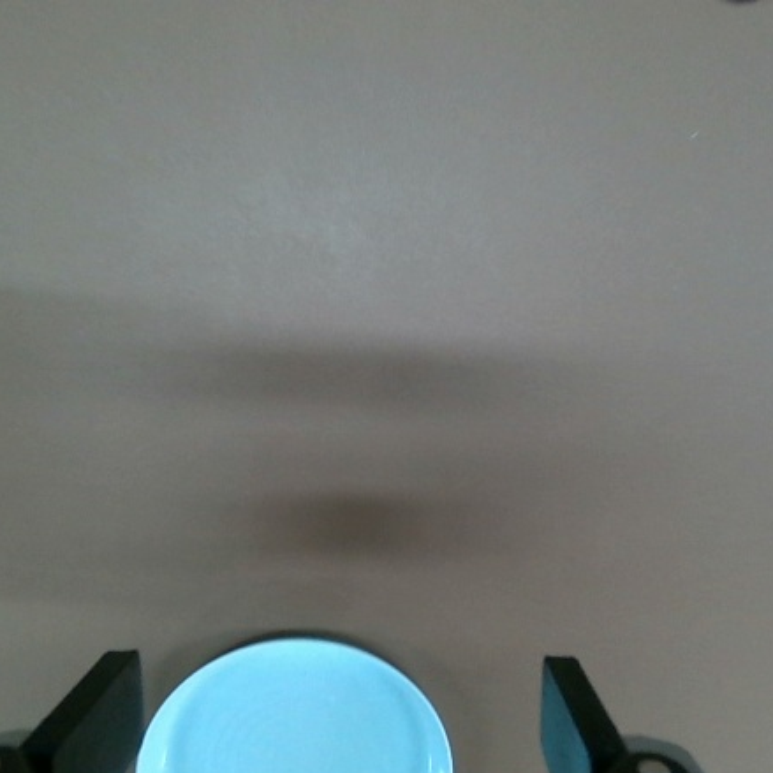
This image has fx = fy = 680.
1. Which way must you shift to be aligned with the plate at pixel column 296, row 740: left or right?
left
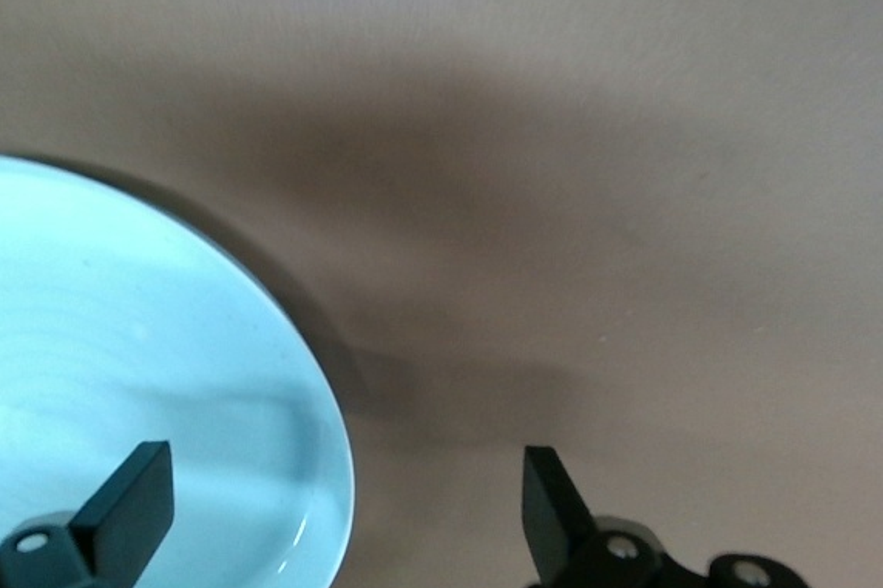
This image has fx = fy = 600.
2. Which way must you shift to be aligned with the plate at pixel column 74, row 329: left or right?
left
